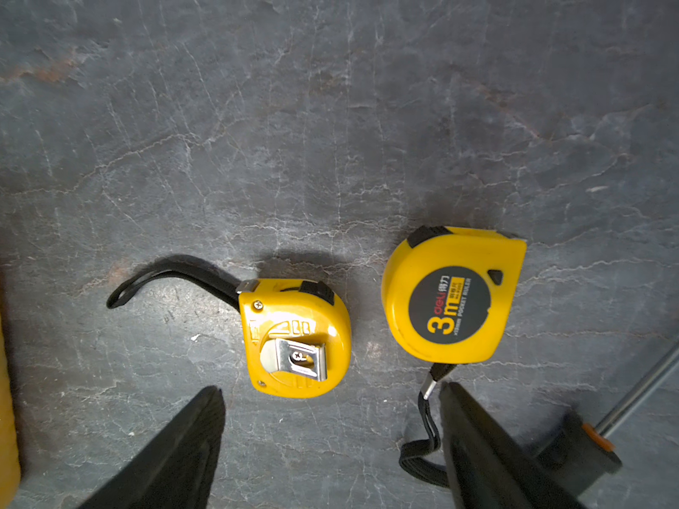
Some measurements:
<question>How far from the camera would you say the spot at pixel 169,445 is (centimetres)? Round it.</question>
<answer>7</answer>
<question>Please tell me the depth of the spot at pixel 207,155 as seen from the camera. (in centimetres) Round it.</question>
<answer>14</answer>
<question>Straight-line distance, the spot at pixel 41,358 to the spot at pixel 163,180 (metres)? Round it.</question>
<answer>0.15</answer>
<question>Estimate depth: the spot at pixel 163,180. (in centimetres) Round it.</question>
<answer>15</answer>
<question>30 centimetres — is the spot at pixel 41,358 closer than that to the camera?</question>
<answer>yep</answer>
